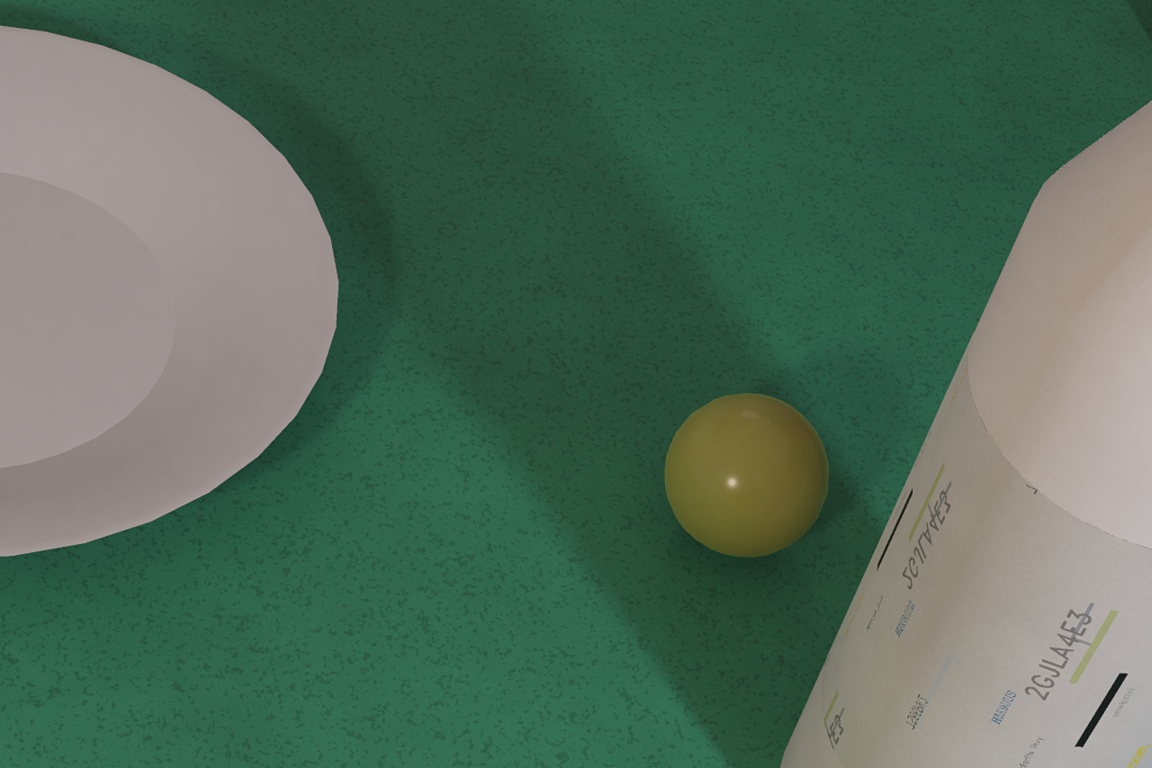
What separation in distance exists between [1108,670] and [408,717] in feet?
0.582

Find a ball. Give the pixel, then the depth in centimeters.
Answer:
(746, 475), 57.9 centimeters

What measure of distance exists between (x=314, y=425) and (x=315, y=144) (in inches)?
4.43

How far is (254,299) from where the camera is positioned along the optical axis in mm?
622

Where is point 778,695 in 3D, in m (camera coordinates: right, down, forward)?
(0.051, 0.079, 0.581)

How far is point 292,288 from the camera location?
24.42 inches

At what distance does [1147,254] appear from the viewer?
1.323 feet

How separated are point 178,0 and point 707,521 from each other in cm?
26.0

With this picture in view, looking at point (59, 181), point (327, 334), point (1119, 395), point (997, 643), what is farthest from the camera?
point (59, 181)

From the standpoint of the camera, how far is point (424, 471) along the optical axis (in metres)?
0.609

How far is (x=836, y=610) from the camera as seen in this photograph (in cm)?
60.3

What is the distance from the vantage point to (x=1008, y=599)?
1.491 ft

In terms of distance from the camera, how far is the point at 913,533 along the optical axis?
47.7 centimetres

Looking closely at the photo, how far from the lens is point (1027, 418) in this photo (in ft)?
1.414

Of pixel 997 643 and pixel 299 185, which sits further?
pixel 299 185

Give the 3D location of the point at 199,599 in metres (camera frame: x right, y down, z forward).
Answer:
(-0.093, 0.053, 0.567)

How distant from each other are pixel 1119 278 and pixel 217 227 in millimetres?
305

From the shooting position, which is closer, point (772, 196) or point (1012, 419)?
point (1012, 419)
